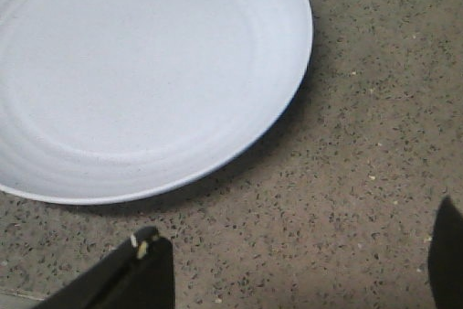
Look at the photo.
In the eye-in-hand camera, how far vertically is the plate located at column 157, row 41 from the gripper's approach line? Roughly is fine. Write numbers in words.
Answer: two centimetres up
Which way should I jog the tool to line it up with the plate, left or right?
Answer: left
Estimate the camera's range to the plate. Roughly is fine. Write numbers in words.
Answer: thirty centimetres
